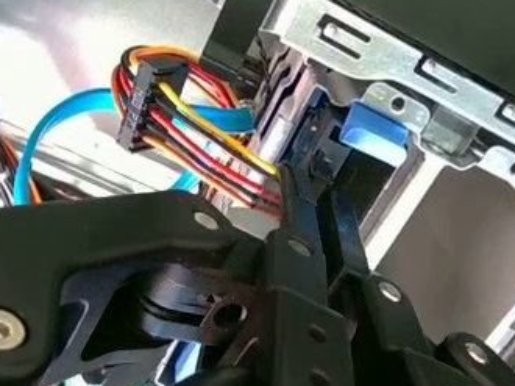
(1) How much length does the blue rail have? In cm, please.
Solution: 1.7 cm.
